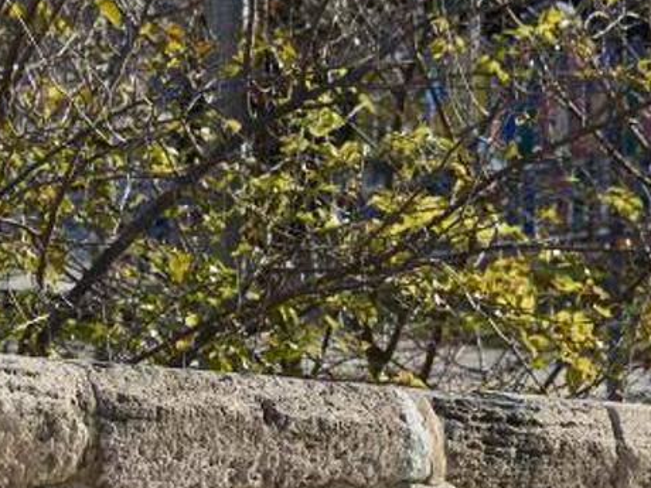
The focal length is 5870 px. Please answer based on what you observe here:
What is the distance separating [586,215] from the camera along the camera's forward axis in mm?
22186

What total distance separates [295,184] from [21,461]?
529 centimetres

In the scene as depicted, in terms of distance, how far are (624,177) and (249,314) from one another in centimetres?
373

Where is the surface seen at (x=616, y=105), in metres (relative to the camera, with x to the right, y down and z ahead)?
(0.98, -0.47, 19.91)

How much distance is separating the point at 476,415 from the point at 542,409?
377mm

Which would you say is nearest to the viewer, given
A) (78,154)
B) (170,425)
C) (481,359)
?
(170,425)

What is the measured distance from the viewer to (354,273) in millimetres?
18919

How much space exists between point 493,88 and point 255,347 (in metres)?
2.29

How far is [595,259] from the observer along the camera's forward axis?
21464 mm

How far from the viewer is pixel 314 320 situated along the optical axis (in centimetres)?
1935

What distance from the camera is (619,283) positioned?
2173 centimetres

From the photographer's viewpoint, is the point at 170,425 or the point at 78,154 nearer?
the point at 170,425

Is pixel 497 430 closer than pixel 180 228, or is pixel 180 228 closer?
pixel 497 430

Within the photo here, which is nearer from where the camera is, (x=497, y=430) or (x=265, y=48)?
(x=497, y=430)

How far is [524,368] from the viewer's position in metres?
20.5

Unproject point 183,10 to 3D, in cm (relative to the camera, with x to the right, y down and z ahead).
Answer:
(-54, -89, 2241)

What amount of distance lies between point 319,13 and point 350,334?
112 cm

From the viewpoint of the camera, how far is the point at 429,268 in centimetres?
1924

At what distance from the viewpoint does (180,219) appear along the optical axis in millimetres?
19407

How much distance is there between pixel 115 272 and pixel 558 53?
239cm

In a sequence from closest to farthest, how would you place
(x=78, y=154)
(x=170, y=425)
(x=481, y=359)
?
(x=170, y=425), (x=78, y=154), (x=481, y=359)

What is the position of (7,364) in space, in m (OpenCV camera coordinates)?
(-0.77, 0.29, 14.18)

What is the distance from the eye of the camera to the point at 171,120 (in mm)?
18584
